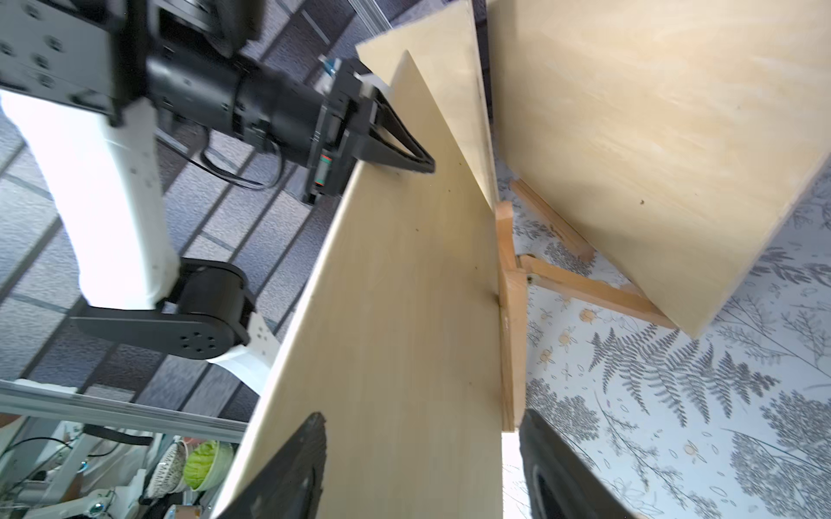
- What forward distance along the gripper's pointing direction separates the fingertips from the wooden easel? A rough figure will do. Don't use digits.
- five inches
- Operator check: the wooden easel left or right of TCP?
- right
